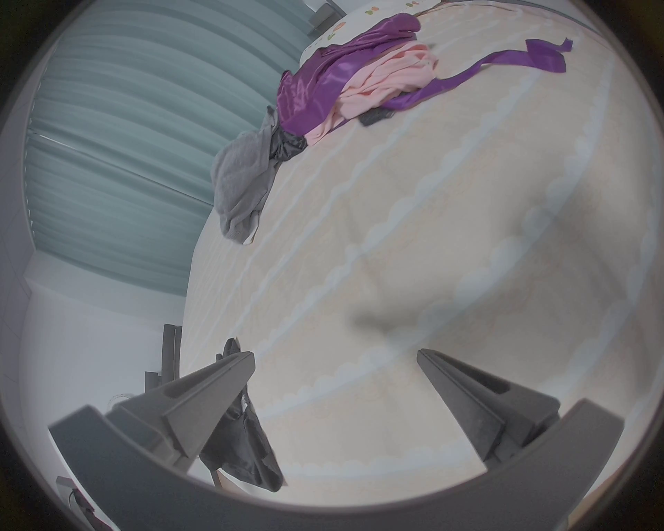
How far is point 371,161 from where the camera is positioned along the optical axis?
0.549 feet

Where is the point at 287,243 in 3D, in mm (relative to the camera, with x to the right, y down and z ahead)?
(-59, -29, 233)

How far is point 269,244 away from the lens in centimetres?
27.0

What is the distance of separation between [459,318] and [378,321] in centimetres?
5.4

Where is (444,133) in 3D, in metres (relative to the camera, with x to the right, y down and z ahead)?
(0.098, -0.115, 0.118)

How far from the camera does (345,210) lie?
0.175 m

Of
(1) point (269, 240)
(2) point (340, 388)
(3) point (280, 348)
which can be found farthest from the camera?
(1) point (269, 240)

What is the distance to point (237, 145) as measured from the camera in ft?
0.980

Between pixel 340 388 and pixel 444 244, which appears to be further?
pixel 340 388

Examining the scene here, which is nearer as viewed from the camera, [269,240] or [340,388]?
[340,388]

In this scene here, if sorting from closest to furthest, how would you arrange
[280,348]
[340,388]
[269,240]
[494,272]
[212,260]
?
[494,272] < [340,388] < [280,348] < [269,240] < [212,260]

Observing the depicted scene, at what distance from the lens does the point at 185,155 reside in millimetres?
974

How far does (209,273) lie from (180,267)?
1823mm

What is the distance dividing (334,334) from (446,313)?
8.9cm

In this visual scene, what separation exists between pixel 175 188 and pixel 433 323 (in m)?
1.837

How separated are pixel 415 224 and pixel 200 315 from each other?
695 mm

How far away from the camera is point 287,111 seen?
24.5cm

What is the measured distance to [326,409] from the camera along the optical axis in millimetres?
128

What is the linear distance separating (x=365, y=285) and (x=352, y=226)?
0.057 m

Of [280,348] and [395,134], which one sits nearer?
[395,134]

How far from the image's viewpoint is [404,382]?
0.098 m

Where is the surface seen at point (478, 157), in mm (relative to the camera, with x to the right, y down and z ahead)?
(108, -80, 96)

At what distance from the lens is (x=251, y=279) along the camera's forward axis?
28.3 centimetres
